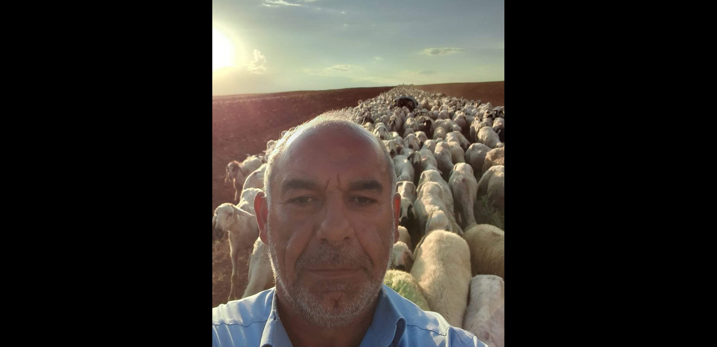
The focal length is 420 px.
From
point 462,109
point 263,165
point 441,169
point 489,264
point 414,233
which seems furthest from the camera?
point 462,109

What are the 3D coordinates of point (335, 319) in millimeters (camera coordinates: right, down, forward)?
(-109, 681, 1951)

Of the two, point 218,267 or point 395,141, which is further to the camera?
point 395,141

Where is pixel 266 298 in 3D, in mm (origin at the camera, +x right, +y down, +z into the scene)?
(-472, 641, 2150)

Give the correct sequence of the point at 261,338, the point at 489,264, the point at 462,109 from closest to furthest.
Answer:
1. the point at 261,338
2. the point at 489,264
3. the point at 462,109

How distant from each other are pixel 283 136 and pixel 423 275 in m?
2.46

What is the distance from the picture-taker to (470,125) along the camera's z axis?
35.4 feet

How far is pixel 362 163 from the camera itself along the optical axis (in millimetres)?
1918

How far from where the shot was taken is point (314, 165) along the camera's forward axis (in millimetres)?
1883

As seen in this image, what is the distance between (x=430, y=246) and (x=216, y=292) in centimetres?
230

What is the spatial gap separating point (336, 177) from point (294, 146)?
26 cm

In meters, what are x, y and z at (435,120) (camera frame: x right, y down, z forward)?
(1.81, -1.25, 9.90)

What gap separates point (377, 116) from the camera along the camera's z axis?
17.9 ft

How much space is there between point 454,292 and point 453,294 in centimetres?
4

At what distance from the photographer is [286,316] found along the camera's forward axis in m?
2.07

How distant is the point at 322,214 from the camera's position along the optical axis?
73.2 inches

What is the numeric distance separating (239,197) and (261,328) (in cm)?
652

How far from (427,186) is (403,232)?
1.68 metres

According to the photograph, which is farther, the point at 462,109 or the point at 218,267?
the point at 462,109

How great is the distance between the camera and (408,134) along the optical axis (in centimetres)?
802

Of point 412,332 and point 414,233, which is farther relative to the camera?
point 414,233

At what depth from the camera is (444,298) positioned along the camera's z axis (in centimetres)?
377

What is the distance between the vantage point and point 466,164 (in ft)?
24.4
